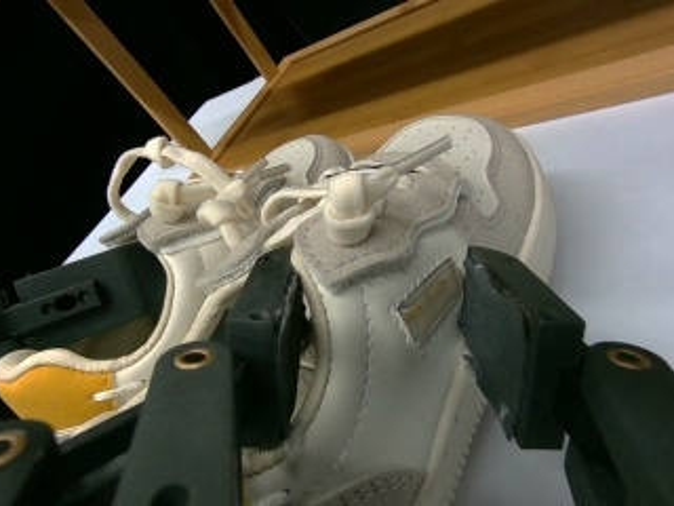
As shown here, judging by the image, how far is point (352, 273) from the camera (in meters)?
0.089

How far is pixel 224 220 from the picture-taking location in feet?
0.471

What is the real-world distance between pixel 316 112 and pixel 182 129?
11.8 cm

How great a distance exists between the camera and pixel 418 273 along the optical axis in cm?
9.7

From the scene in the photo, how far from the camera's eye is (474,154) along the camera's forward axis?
0.487 feet

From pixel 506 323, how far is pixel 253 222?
0.091 meters

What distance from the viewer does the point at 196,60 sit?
4.945 feet

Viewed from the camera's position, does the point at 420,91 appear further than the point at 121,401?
Yes

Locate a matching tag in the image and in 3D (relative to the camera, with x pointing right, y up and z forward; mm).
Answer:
(426, 302), at (19, -10, 95)

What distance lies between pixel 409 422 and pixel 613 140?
161 millimetres

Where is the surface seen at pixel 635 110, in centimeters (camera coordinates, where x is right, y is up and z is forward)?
(12.6, 6.0, 19.1)

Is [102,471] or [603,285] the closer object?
[102,471]

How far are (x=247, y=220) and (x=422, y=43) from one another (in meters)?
0.262

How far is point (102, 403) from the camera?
12.8cm

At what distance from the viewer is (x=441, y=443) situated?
92 millimetres

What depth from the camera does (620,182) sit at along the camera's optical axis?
0.560 feet

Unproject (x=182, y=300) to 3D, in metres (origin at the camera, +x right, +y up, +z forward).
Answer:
(-0.046, -0.014, 0.136)

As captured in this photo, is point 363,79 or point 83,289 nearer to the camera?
point 83,289
